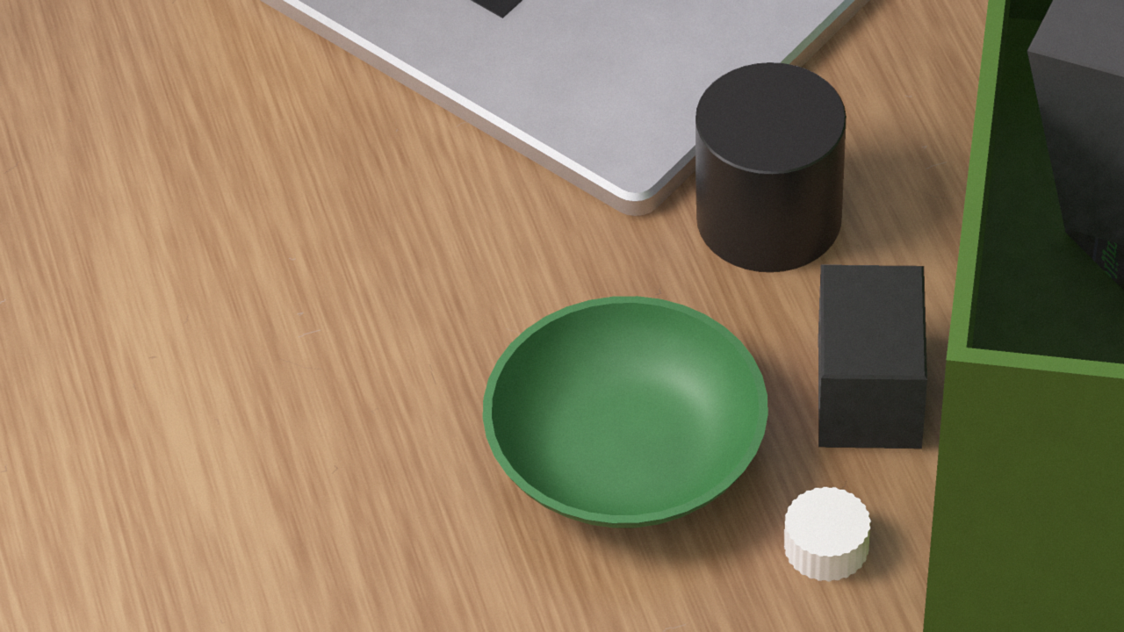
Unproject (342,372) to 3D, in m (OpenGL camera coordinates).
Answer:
(-0.075, -0.019, -1.135)

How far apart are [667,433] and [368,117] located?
0.603 feet

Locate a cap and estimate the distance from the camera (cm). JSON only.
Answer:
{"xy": [827, 534], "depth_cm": 106.8}

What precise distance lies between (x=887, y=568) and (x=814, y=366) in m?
0.086

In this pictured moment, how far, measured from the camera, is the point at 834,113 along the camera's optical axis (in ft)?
3.706

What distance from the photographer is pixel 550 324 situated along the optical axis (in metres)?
1.115

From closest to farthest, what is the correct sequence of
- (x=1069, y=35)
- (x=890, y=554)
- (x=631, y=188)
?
(x=1069, y=35), (x=890, y=554), (x=631, y=188)

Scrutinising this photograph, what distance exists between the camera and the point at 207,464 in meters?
1.112

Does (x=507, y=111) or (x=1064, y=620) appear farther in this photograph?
(x=507, y=111)

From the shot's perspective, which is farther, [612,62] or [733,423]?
[612,62]

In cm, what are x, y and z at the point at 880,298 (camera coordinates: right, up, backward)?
(10.5, 0.6, -109.6)

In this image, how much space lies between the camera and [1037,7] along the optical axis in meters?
1.218

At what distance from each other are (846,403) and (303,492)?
7.20 inches

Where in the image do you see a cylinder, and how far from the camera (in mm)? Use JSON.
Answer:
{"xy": [769, 166], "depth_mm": 1116}

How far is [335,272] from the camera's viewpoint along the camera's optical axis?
1.163 metres

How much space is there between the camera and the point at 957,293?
0.928 meters

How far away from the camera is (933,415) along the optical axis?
1.114 meters

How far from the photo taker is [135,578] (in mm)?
1084
